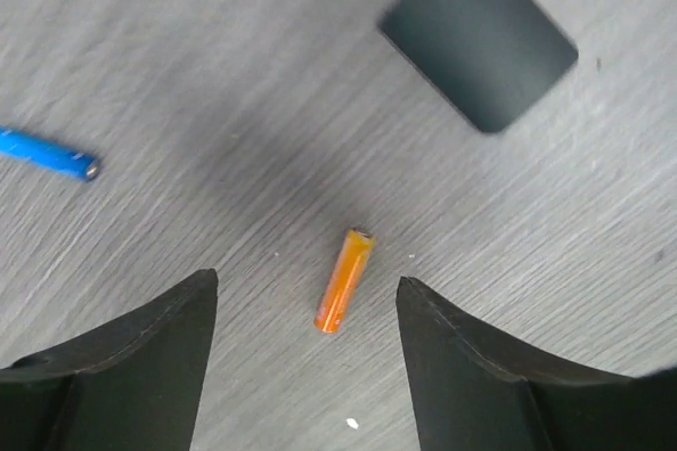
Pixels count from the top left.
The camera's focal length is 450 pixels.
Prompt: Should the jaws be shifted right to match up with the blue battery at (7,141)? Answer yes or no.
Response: No

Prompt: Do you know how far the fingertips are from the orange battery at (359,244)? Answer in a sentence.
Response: Right now, the orange battery at (359,244) is 1.1 in from the gripper tips.

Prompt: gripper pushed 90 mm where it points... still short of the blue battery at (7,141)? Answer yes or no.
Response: No

